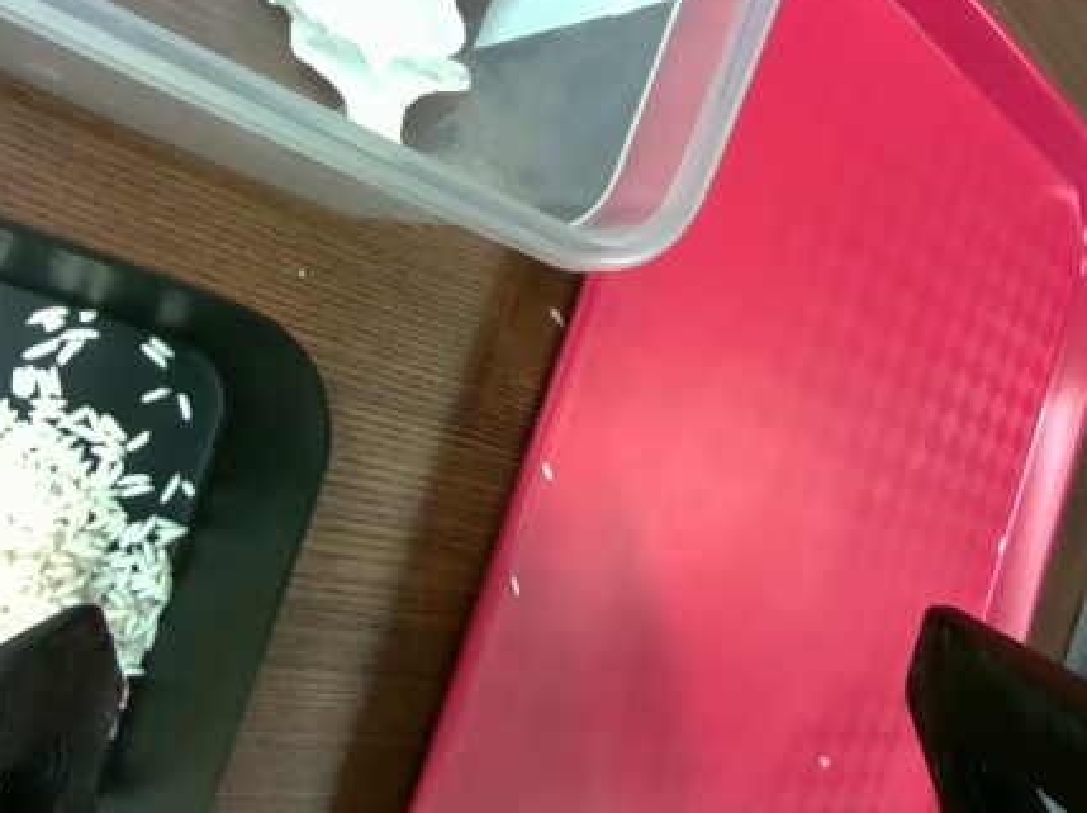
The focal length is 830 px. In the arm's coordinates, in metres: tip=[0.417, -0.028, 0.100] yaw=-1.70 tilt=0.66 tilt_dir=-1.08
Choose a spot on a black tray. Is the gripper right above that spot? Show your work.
Black tray: at (269, 462)
Where the gripper would land: (320, 509)
Error right in the image ≈ -0.005 m
Error up in the image ≈ 0.005 m
Image right, in the arm's axes = (cos(yaw), sin(yaw)) = (cos(-1.70), sin(-1.70)) = (-0.129, -0.992)
Image up, in the arm's axes = (-sin(yaw), cos(yaw)) = (0.992, -0.129)
Move = error right × image right + error up × image up = -0.005 × (-0.129, -0.992) + 0.005 × (0.992, -0.129) = (0.006, 0.004) m
Goal = tip + move = (0.417, -0.028) + (0.006, 0.004) = (0.423, -0.024) m
Distance to move = √(0.006² + 0.004²) = 0.007 m
Lined up (within 0.02 m)? 0.007 < 0.02, so yes
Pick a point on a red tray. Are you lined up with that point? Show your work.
Red tray: at (809, 434)
Where the gripper would land: (320, 509)
Error right in the image ≈ 0.194 m
Error up in the image ≈ -0.010 m, after correcting for the viewing angle (in raw pixels, the point is above the landing spot)
Image right, in the arm's axes = (cos(yaw), sin(yaw)) = (cos(-1.70), sin(-1.70)) = (-0.129, -0.992)
Image up, in the arm's axes = (-sin(yaw), cos(yaw)) = (0.992, -0.129)
Move = error right × image right + error up × image up = 0.194 × (-0.129, -0.992) + (-0.010) × (0.992, -0.129) = (-0.035, -0.191) m
Goal = tip + move = (0.417, -0.028) + (-0.035, -0.191) = (0.382, -0.219) m
Distance to move = √((-0.035)² + (-0.191)²) = 0.194 m
Lined up (within 0.02 m)? 0.194 ≥ 0.02, so no
